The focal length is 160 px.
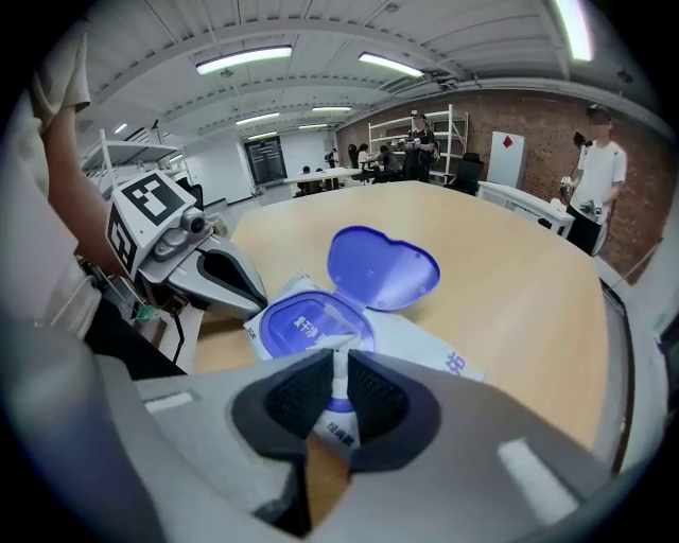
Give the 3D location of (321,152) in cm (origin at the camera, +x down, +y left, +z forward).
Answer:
(-489.0, 79.5, 570.6)

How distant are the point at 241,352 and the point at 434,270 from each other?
0.717ft

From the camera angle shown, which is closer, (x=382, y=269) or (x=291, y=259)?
(x=382, y=269)

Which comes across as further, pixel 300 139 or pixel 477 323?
pixel 300 139

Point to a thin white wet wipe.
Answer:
(342,373)

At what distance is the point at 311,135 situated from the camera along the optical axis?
5.274m

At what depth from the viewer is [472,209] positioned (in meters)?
0.446

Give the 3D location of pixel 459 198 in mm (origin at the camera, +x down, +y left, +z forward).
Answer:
(-301, -499, 549)

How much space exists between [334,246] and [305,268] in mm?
120

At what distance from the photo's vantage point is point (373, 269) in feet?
0.504

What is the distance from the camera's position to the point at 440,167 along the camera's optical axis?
123.17 inches

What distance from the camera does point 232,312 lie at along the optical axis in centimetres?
15.2

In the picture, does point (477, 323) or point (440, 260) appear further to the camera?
point (440, 260)

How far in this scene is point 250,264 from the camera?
21.1 centimetres

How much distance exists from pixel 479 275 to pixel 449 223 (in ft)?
0.696

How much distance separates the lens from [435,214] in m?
0.412

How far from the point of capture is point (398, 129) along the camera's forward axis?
3.546 meters

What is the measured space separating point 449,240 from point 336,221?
0.278 metres
